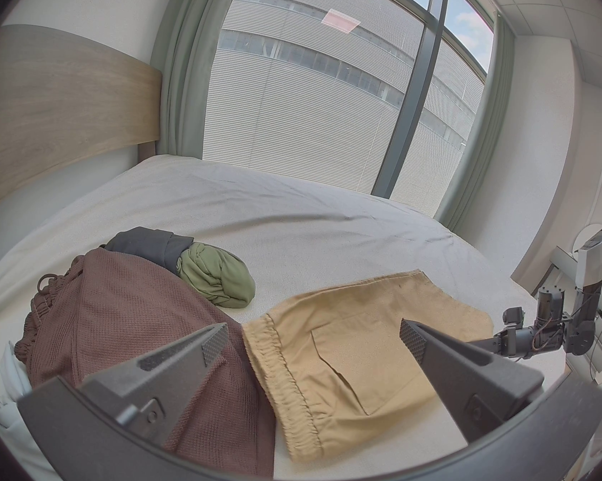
Of point (164,206) and point (462,125), which one is farther from the camera? Answer in a sentence.
Answer: Comparing point (462,125) with point (164,206), the object at greater depth is point (462,125).
If I'm looking through this camera, how far away is point (258,300)? Answer in meters. Tell me briefly.
Answer: Measured from the camera, point (258,300) is 0.280 m away.
Would you say point (368,357) or point (468,181) is farther from the camera? Answer in a sentence.
Answer: Between point (368,357) and point (468,181), the one lying at greater depth is point (468,181).
What's the z-distance of point (170,322) from the camera? Answer in meters. Tell me briefly.
Answer: The photo places point (170,322) at a depth of 0.162 m.
